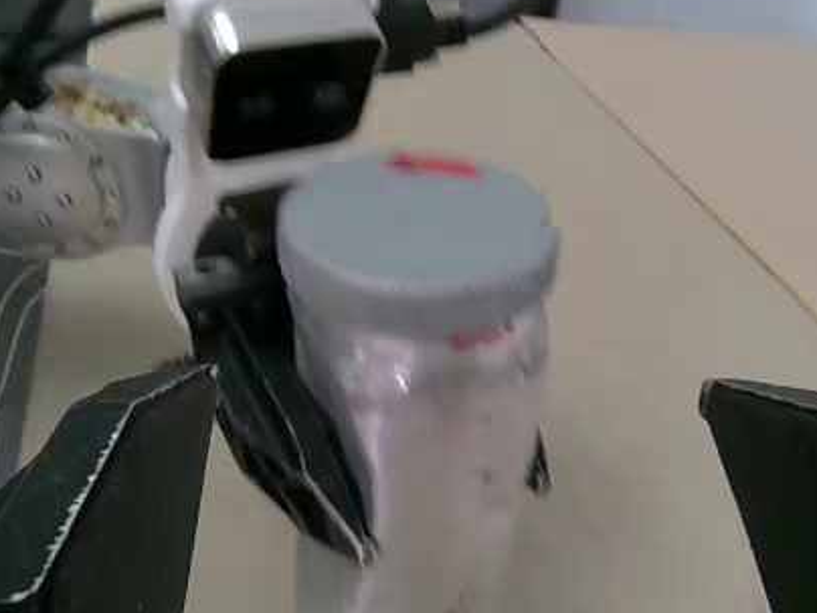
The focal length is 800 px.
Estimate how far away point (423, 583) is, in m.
0.176
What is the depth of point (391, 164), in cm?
16.1
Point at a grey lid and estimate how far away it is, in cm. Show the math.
Location: (395, 241)
Opposite edges: (277, 227), (554, 263)
Size in the image = √((554 − 277)² + (263 − 227)²) = 279 px
Actual size ≈ 5.0 cm
Distance from the camera = focal length × actual size ÷ size in the image = 800 × 5.0 ÷ 279 = 14.3 cm
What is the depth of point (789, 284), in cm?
45.2
